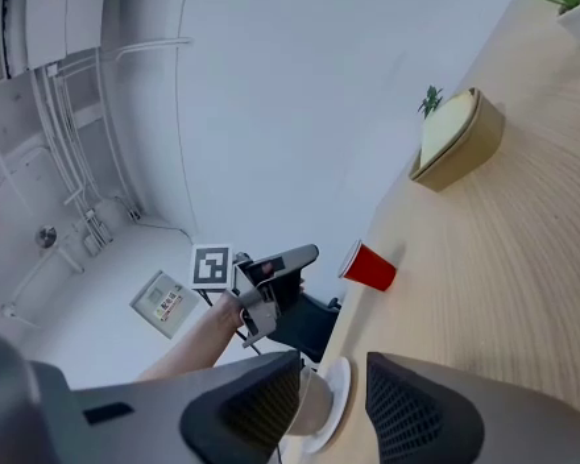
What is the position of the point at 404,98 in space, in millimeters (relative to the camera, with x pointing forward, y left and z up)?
(607, -400, 521)

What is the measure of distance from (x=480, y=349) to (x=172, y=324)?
82.87 inches

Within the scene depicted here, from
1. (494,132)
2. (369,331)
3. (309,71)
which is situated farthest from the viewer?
(309,71)

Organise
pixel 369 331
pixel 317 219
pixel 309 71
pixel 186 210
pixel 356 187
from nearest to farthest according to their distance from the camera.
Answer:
pixel 369 331, pixel 309 71, pixel 356 187, pixel 317 219, pixel 186 210

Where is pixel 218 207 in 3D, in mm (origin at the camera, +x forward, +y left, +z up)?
(1616, 578, 199)

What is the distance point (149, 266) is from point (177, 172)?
3.432 feet

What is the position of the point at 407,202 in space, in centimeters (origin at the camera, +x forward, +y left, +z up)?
(43.4, -28.5, 8.0)

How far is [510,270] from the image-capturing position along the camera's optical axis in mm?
84

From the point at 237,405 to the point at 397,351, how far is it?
0.186 m

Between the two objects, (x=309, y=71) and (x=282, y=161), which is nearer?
(x=309, y=71)

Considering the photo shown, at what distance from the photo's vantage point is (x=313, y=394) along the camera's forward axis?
211 millimetres

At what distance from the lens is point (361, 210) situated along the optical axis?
3.270 ft

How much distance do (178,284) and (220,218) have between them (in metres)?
0.843

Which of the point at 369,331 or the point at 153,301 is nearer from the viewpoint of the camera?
the point at 369,331

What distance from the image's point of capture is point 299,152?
3.231ft

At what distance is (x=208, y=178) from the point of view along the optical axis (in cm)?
145.5

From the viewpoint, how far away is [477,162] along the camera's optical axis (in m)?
0.180

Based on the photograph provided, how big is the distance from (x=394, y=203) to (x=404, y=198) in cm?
7.9

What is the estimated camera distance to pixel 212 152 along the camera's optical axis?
1281 millimetres

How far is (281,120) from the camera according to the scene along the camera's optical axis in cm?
92.9

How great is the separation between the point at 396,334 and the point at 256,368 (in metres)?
0.185

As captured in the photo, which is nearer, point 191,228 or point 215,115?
point 215,115

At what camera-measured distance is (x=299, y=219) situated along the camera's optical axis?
1.261 metres
